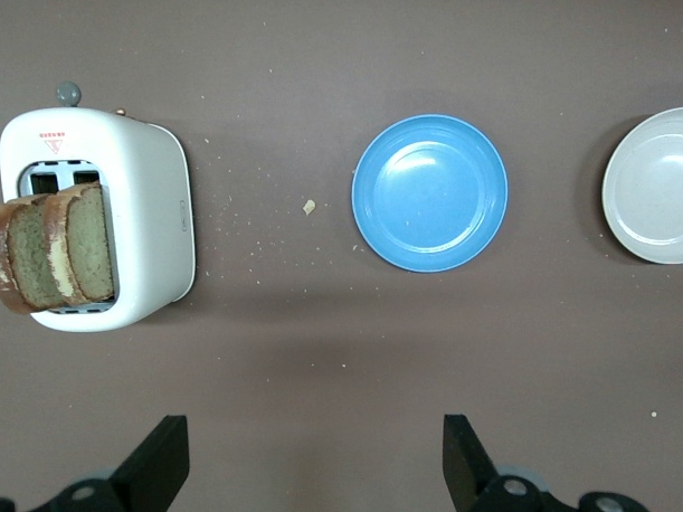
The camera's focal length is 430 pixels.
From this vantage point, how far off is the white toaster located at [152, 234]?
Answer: 17.7 inches.
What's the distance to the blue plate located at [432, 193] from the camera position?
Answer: 22.1 inches.
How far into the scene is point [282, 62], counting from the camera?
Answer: 21.6 inches.
